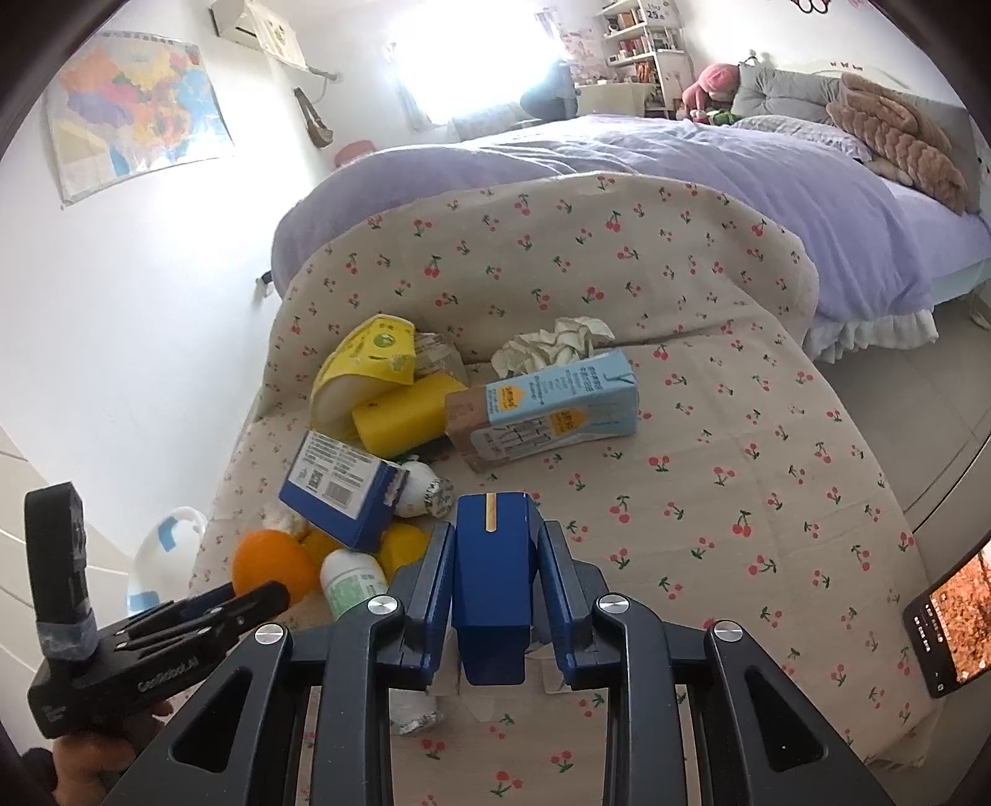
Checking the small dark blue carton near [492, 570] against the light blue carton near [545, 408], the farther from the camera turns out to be the light blue carton.
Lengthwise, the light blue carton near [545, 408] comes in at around 116 millimeters.
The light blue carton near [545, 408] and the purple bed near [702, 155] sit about 382 millimeters from each other.
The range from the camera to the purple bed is 304 millimeters.
